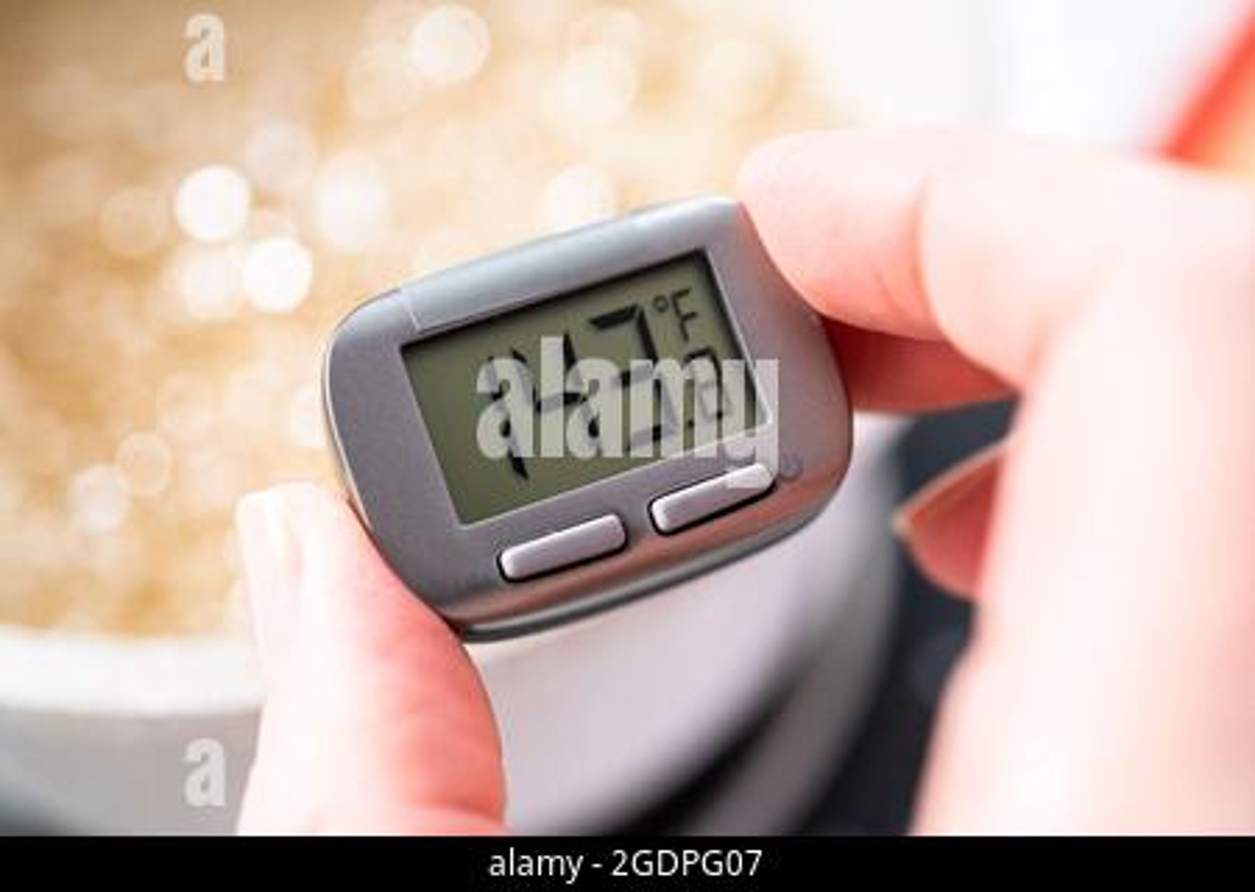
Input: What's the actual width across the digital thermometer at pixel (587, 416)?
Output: 5.1cm.
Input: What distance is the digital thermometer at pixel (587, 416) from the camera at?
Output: 29.2cm.
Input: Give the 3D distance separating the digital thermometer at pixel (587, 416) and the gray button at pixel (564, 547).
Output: 1.5cm.
